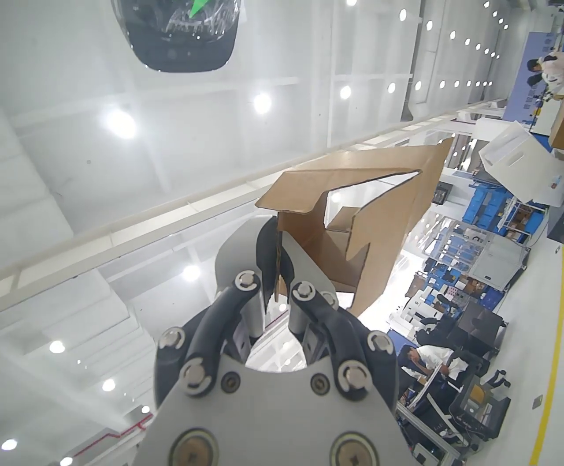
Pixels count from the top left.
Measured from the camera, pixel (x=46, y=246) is 388 centimeters away.
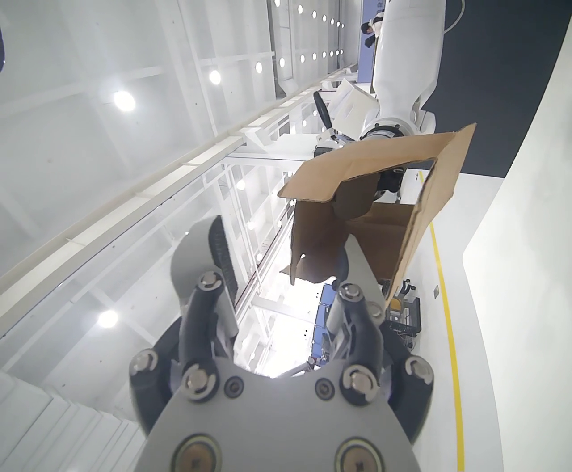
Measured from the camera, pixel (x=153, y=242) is 520 centimeters away.
